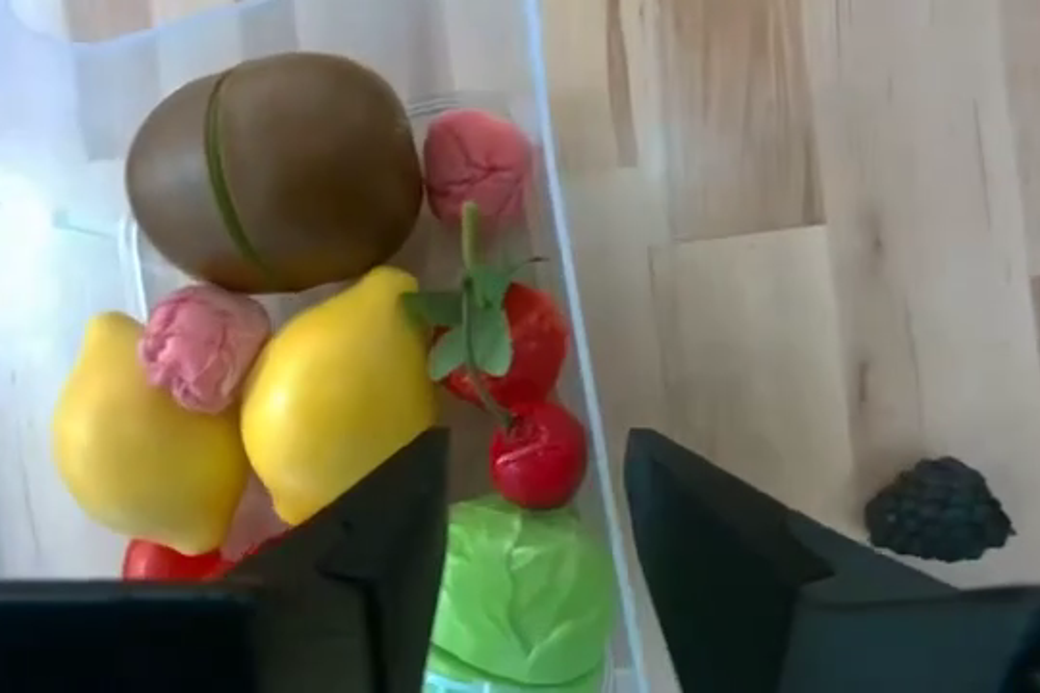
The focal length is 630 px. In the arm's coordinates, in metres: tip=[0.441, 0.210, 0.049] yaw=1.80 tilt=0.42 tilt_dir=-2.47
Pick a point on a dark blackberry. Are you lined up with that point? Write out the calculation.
Dark blackberry: at (938, 509)
Going straight down, the gripper lands at: (562, 446)
Offset right in the picture ~ 0.079 m
Offset up in the picture ~ -0.013 m
Picture right, in the arm's axes = (cos(yaw), sin(yaw)) = (cos(1.80), sin(1.80)) = (-0.227, 0.974)
Picture up, in the arm's axes = (-sin(yaw), cos(yaw)) = (-0.974, -0.227)
Move = offset right * picture right + offset up * picture up = 0.079 * (-0.227, 0.974) + (-0.013) * (-0.974, -0.227) = (-0.005, 0.080) m
New position = tip + move = (0.441, 0.210) + (-0.005, 0.080) = (0.436, 0.290) m
Distance to move = sqrt((-0.005)**2 + 0.080**2) = 0.080 m
Lined up (within 0.02 m)? 0.080 >= 0.02, so no
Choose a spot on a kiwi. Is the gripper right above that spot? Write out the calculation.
Kiwi: at (274, 172)
Going straight down, the gripper lands at: (562, 446)
Offset right in the picture ~ -0.055 m
Offset up in the picture ~ 0.056 m
Picture right, in the arm's axes = (cos(yaw), sin(yaw)) = (cos(1.80), sin(1.80)) = (-0.227, 0.974)
Picture up, in the arm's axes = (-sin(yaw), cos(yaw)) = (-0.974, -0.227)
Move = offset right * picture right + offset up * picture up = -0.055 * (-0.227, 0.974) + 0.056 * (-0.974, -0.227) = (-0.042, -0.066) m
New position = tip + move = (0.441, 0.210) + (-0.042, -0.066) = (0.399, 0.144) m
Distance to move = sqrt((-0.042)**2 + (-0.066)**2) = 0.078 m
Lined up (within 0.02 m)? 0.078 >= 0.02, so no
